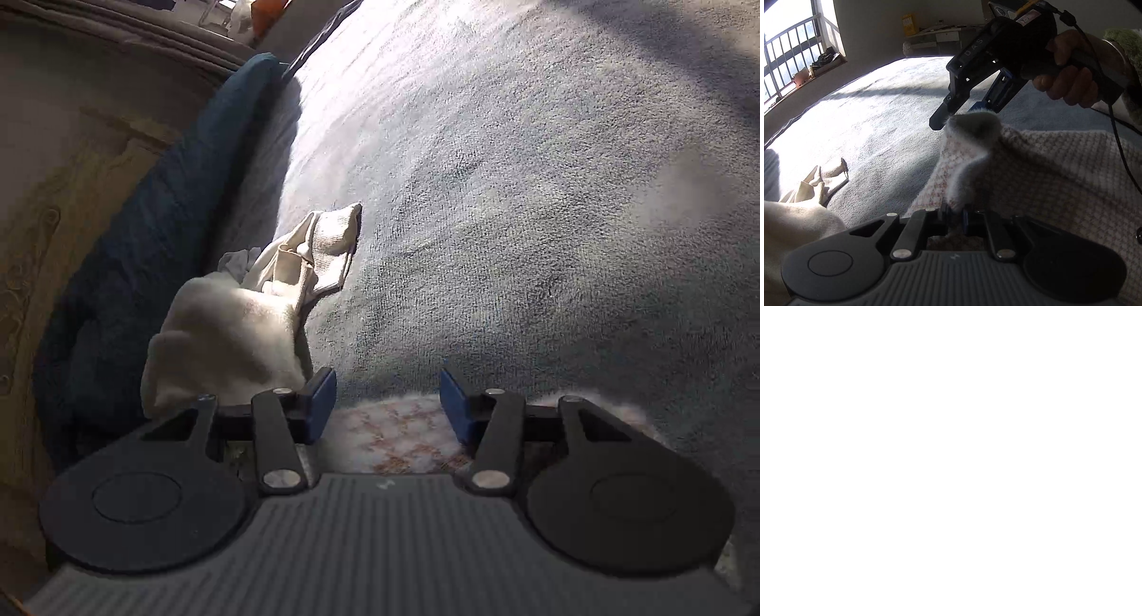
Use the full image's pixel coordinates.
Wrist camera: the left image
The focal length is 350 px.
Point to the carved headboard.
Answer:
(46, 189)

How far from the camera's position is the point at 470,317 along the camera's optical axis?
0.193m

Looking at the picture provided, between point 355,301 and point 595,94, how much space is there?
0.750 feet

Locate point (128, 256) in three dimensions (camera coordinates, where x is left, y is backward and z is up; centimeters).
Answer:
(58.5, -64.6, 10.0)

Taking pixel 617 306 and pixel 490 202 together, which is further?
pixel 490 202

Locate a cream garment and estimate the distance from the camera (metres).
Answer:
[228,331], 0.354 metres

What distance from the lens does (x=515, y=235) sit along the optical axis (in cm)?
18.4

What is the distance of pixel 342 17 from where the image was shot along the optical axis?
713mm

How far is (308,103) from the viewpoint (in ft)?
1.919

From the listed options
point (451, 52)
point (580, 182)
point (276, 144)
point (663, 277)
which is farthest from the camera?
point (276, 144)

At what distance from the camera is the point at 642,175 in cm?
13.2

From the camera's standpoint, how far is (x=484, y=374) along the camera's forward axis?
0.176 metres

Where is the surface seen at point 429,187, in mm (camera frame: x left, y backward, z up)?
(-30, -251, 84)

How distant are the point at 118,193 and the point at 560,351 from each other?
1.515m

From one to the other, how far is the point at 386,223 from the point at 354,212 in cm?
5.1

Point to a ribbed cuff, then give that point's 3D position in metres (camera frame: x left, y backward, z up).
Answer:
(333,246), at (0.050, -0.317, 0.050)

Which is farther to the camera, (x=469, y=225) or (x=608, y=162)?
(x=469, y=225)

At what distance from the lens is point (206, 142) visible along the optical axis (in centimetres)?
74.0

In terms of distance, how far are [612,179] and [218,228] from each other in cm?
81.3

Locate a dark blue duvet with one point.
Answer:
[142,246]

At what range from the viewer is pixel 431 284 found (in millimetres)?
223
